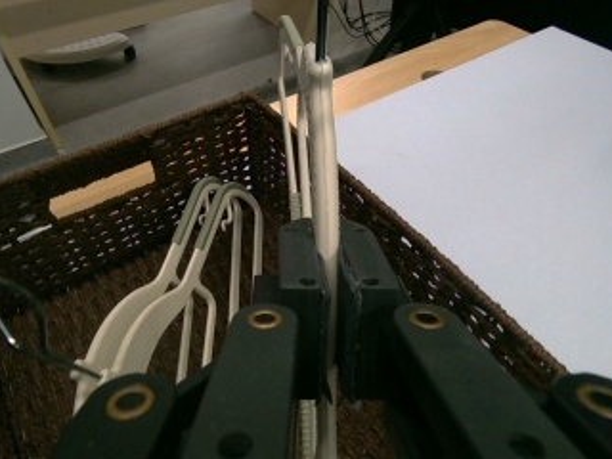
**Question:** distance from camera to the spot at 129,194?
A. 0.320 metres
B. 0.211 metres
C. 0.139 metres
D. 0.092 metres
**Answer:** A. 0.320 metres

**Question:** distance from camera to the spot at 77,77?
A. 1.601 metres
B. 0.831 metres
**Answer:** A. 1.601 metres

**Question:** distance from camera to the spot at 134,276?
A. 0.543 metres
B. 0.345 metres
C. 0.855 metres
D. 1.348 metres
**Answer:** B. 0.345 metres

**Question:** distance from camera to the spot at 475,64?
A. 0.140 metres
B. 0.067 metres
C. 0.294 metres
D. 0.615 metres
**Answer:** D. 0.615 metres

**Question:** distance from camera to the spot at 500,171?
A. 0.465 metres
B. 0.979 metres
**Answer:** A. 0.465 metres

